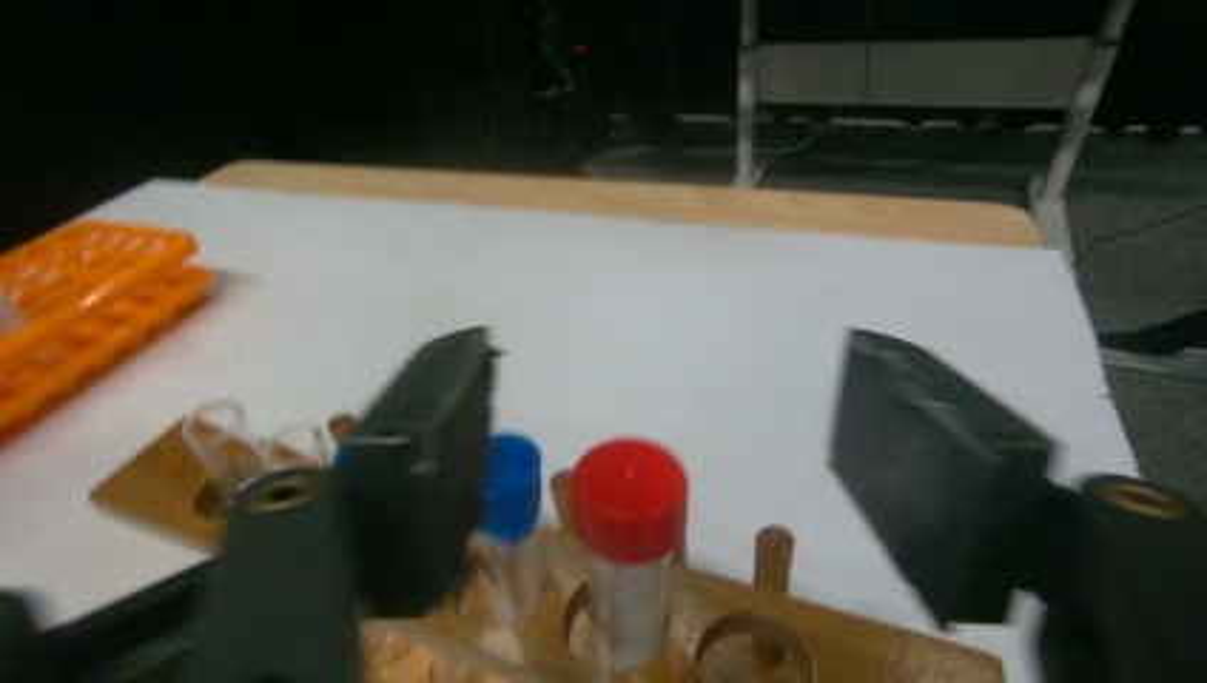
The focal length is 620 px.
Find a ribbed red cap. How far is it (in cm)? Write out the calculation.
Position in the image: (627, 479)
Edge pixels: (573, 500), (684, 500)
Apparent size = 684 − 573 = 111 px
Physical size ≈ 1.9 cm
Depth = focal length × physical size ÷ apparent size = 620 × 1.9 ÷ 111 = 10.6 cm
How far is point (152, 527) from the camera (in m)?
0.178
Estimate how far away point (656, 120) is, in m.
1.826
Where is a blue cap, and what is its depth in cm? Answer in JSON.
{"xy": [513, 468], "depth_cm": 11.2}
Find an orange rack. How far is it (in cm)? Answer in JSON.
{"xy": [98, 283], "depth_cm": 37.4}
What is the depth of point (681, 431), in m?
0.290
